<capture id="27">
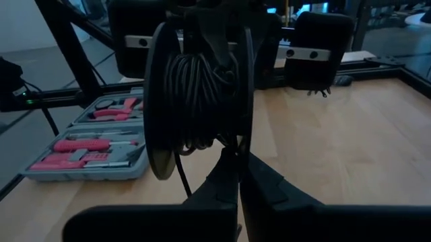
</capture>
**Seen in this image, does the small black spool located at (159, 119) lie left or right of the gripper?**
Left.

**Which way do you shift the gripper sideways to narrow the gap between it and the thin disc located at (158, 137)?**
Left.

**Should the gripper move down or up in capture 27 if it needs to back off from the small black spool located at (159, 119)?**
Down.

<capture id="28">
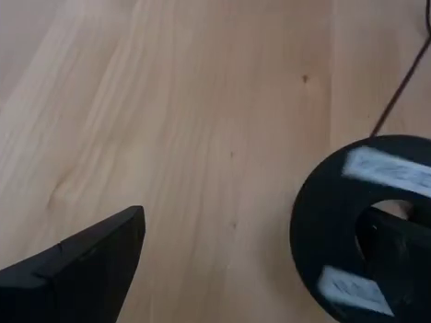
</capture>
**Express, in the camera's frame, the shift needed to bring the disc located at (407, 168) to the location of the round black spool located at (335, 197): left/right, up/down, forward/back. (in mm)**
Left 22 mm, down 10 mm and forward 5 mm.

